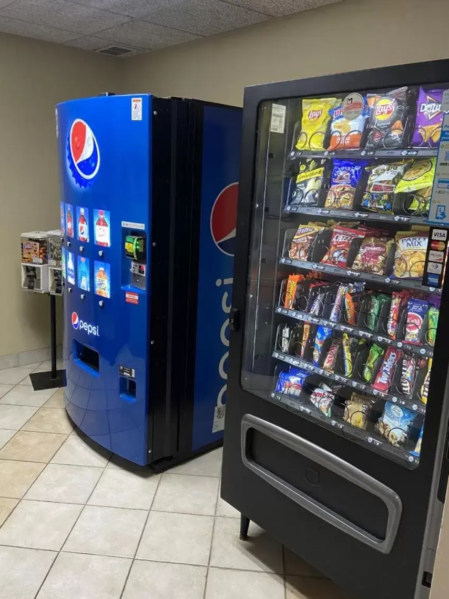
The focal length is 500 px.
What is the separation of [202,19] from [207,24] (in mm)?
122

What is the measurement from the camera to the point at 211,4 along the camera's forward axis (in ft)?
8.55

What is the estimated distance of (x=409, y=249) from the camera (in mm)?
1670

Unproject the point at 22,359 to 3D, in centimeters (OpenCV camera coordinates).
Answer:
(-165, 49, 407)

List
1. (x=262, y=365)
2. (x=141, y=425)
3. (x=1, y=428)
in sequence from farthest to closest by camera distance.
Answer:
(x=1, y=428) → (x=141, y=425) → (x=262, y=365)

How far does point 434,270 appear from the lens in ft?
4.73

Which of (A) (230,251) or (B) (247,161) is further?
(A) (230,251)

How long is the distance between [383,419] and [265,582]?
2.86 ft

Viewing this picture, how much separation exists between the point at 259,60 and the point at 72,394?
2337mm

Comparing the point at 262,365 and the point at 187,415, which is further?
the point at 187,415

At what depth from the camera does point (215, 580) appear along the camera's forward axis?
2.03 m

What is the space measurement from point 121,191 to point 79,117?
0.51m

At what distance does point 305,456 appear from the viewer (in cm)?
187

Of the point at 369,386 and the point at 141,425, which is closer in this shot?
the point at 369,386

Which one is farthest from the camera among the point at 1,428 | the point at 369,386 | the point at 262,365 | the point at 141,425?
the point at 1,428

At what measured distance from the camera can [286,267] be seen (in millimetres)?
2068

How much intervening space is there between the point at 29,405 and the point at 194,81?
252cm

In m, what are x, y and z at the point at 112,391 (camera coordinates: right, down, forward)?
(-0.61, 0.50, 2.72)

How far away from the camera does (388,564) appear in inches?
64.5

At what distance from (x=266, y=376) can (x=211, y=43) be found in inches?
91.8

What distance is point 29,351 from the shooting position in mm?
4098

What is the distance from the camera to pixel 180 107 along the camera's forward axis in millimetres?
2355

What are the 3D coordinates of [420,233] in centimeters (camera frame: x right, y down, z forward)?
(67, -23, 171)
